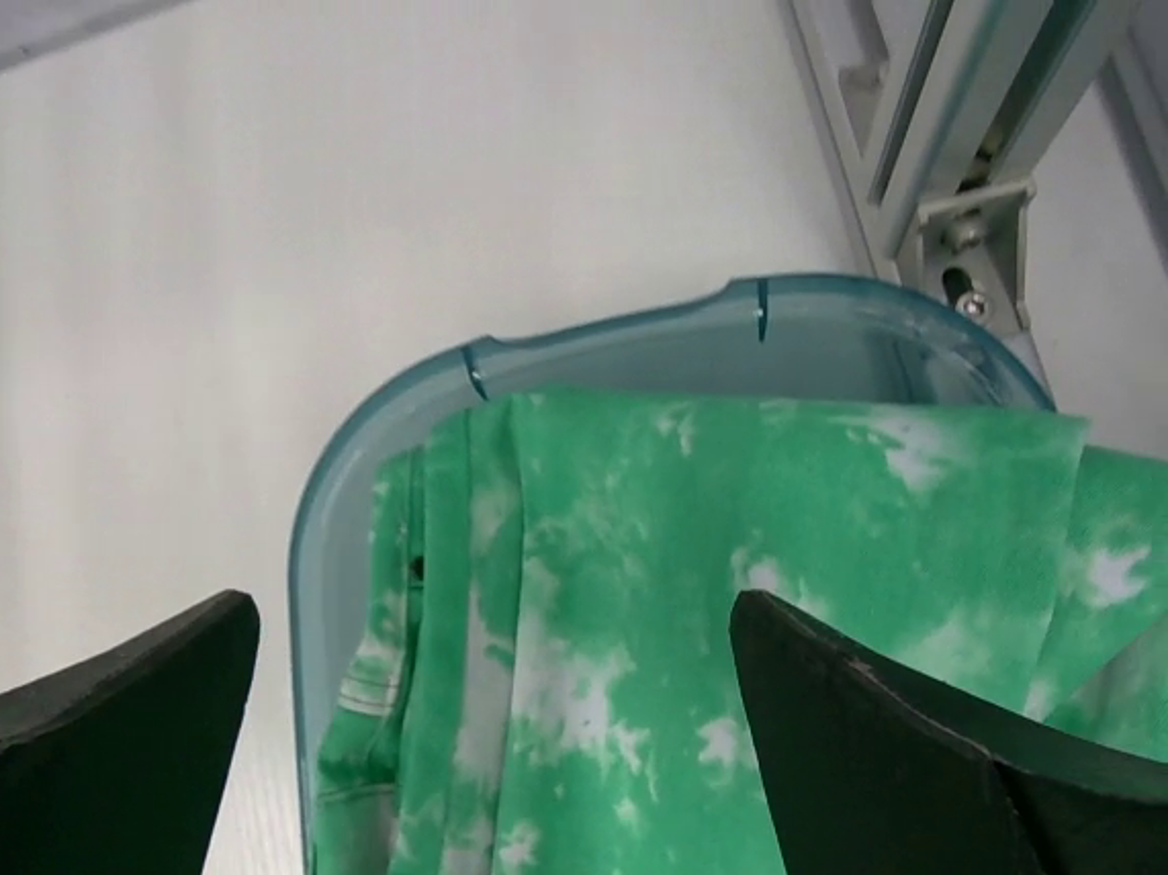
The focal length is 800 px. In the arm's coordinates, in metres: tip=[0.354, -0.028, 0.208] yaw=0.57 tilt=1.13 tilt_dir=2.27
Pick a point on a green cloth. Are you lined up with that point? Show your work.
Green cloth: at (543, 808)
Going straight down, the gripper lands at: (592, 643)
Offset right in the picture ≈ -0.018 m
Offset up in the picture ≈ -0.052 m
Picture right, in the arm's axes = (cos(yaw), sin(yaw)) = (cos(0.57), sin(0.57)) = (0.842, 0.540)
Picture up, in the arm's axes = (-sin(yaw), cos(yaw)) = (-0.540, 0.842)
Move = offset right * picture right + offset up * picture up = -0.018 * (0.842, 0.540) + (-0.052) * (-0.540, 0.842) = (0.013, -0.054) m
Target = tip + move = (0.354, -0.028) + (0.013, -0.054) = (0.367, -0.082) m
Distance to move = sqrt(0.013^2 + (-0.054)^2) = 0.056 m
Lined up (within 0.02 m)? 0.056 >= 0.02, so no
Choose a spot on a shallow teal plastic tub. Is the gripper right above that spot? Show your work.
Shallow teal plastic tub: at (780, 336)
Going straight down, the gripper lands at: (592, 643)
Offset right in the picture ≈ 0.066 m
Offset up in the picture ≈ 0.100 m
Picture right, in the arm's axes = (cos(yaw), sin(yaw)) = (cos(0.57), sin(0.57)) = (0.842, 0.540)
Picture up, in the arm's axes = (-sin(yaw), cos(yaw)) = (-0.540, 0.842)
Move = offset right * picture right + offset up * picture up = 0.066 * (0.842, 0.540) + 0.100 * (-0.540, 0.842) = (0.002, 0.120) m
Target = tip + move = (0.354, -0.028) + (0.002, 0.120) = (0.356, 0.092) m
Distance to move = sqrt(0.002^2 + 0.120^2) = 0.120 m
Lined up (within 0.02 m)? 0.120 >= 0.02, so no
